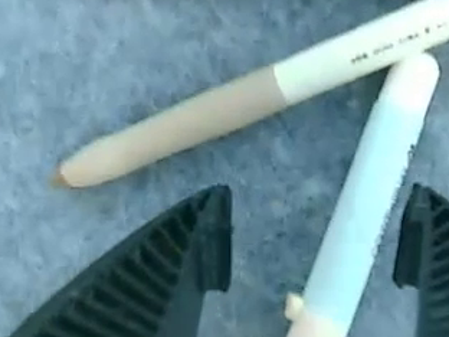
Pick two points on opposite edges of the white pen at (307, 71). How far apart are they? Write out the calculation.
True span ≈ 1.0 cm
Opposite edges: (300, 52), (317, 94)
Span in pixels = √((317 - 300)² + (94 - 52)²) = 45 px
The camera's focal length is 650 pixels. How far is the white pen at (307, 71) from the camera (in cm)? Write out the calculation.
Distance from the camera = focal length × true span / span in pixels = 650 × 1.0 / 45 = 14.4 cm
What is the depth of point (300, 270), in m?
0.15
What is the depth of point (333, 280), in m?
0.14
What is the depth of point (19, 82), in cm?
18.4
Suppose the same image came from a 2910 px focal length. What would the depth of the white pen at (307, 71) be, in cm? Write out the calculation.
Distance from the camera = focal length × true span / span in pixels = 2910 × 1.0 / 45 = 64.7 cm
